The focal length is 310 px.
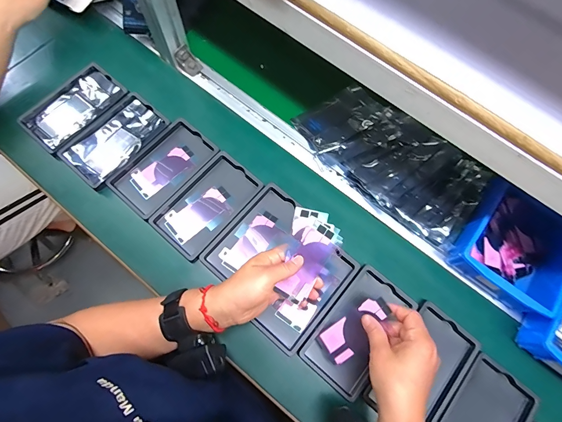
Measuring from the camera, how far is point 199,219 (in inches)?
18.94

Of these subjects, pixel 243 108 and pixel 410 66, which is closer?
pixel 410 66

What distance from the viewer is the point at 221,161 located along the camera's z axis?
19.90 inches

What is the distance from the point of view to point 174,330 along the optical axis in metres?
0.363

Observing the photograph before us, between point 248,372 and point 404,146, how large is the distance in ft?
1.368

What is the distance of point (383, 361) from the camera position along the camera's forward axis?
0.344 meters

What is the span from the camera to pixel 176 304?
36.6cm

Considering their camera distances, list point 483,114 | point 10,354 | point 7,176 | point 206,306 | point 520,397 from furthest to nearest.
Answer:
1. point 7,176
2. point 520,397
3. point 206,306
4. point 483,114
5. point 10,354

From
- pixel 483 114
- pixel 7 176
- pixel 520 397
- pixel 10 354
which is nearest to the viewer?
pixel 10 354

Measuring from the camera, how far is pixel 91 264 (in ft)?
3.923

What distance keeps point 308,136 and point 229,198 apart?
16.7 cm

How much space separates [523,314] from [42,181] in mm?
740

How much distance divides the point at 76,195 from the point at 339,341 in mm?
439

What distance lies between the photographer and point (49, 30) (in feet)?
1.829

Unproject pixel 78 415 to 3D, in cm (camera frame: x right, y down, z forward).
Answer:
(-14.2, 14.3, 22.0)

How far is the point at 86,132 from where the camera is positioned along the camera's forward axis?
50.2 centimetres

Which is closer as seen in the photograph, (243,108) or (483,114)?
(483,114)

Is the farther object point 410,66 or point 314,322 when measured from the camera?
point 314,322

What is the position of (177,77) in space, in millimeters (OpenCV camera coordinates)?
(-192, -248, 580)

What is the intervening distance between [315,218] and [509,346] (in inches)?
13.94

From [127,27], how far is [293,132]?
1.122 feet

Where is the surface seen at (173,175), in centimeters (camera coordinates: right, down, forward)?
(-17.1, -5.6, 49.9)

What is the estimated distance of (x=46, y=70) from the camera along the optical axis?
0.564 m
